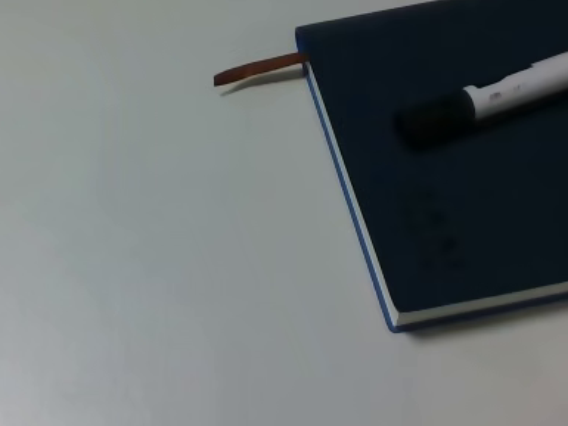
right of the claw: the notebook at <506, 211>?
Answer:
yes
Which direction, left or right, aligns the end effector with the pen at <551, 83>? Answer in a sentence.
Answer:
To line up with the pen at <551, 83>, the gripper must shift right.
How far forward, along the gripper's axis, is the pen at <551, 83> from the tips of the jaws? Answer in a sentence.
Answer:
Depth-wise, along the approach, the pen at <551, 83> lies in front of the fingers by 27.3 centimeters.
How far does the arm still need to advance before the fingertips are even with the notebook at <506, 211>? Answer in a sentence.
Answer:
Looking down the gripper's axis, the fingertips are behind the notebook at <506, 211> by 23.1 centimeters.
